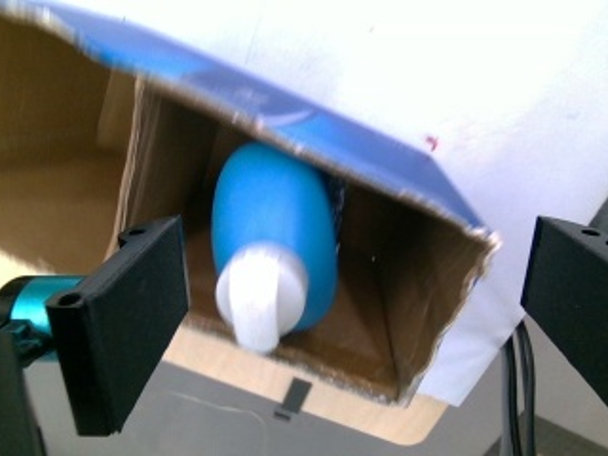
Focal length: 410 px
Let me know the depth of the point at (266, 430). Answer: 140.8 centimetres
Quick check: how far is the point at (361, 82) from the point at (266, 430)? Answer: 137.5 centimetres
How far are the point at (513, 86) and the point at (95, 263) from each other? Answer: 29.3 centimetres
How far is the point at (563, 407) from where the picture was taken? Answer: 129.1 centimetres
